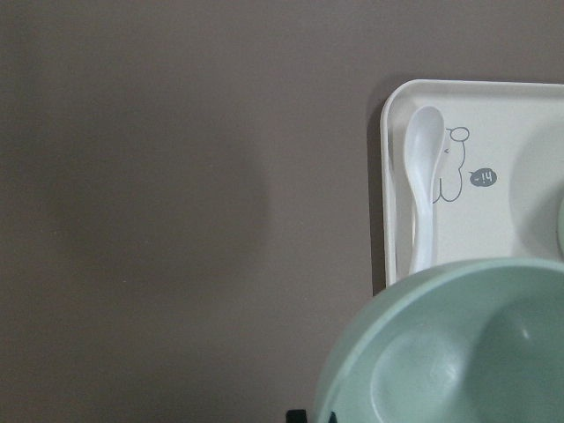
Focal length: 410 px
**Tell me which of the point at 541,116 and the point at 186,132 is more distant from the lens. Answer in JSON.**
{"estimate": "point at 541,116"}

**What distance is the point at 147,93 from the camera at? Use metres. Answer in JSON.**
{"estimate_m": 0.277}

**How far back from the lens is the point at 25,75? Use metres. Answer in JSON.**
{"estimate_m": 0.256}

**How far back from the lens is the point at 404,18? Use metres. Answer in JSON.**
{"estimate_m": 0.330}

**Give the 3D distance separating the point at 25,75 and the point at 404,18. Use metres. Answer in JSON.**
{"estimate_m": 0.278}

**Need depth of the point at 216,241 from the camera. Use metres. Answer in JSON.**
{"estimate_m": 0.295}

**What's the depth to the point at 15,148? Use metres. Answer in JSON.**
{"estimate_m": 0.256}

